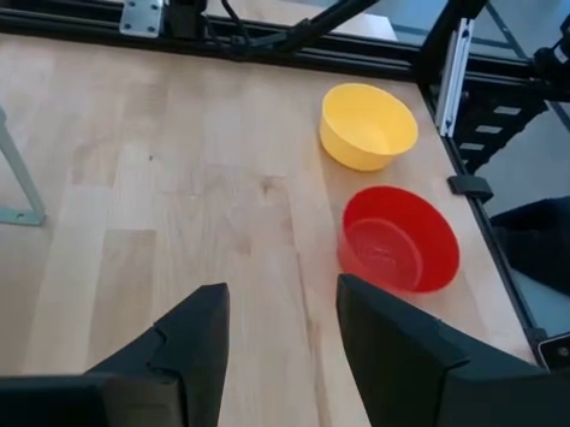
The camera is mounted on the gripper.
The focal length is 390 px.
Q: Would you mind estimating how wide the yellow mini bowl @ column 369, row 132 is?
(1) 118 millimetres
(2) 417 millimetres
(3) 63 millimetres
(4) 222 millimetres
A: 1
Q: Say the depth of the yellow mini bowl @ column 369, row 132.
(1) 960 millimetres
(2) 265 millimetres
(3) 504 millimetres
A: 3
